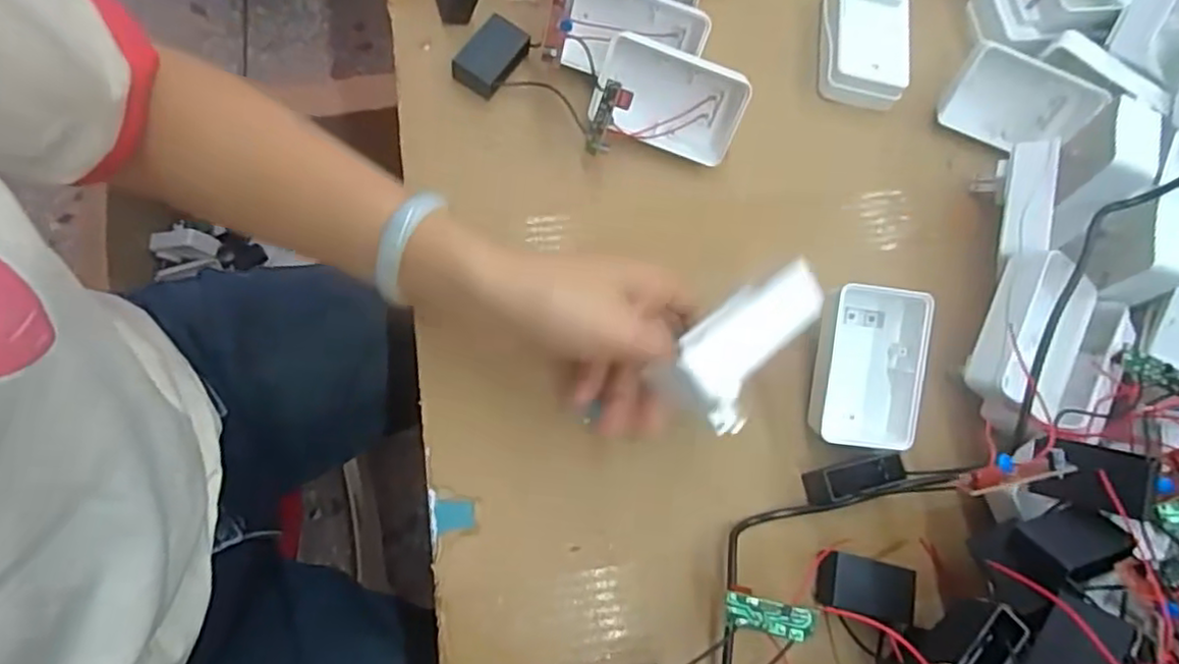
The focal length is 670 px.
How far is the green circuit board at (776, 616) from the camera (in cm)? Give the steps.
Edge pixels: (724, 607), (815, 627)
Actual size ≈ 4.5 cm
Size in pixels = √((815 − 724)² + (627 − 607)²) = 93 px
Depth = focal length × actual size ÷ size in pixels = 670 × 4.5 ÷ 93 = 32.4 cm
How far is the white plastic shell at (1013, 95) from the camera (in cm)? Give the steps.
Edge pixels: (958, 71), (1086, 124)
Actual size ≈ 9.5 cm
Size in pixels = √((1086 − 958)² + (124 − 71)²) = 139 px
Depth = focal length × actual size ÷ size in pixels = 670 × 9.5 ÷ 139 = 45.8 cm
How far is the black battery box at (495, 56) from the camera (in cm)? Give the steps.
Edge pixels: (517, 25), (466, 87)
Actual size ≈ 5.1 cm
Size in pixels = √((517 − 466)² + (87 − 25)²) = 80 px
Depth = focal length × actual size ÷ size in pixels = 670 × 5.1 ÷ 80 = 42.7 cm
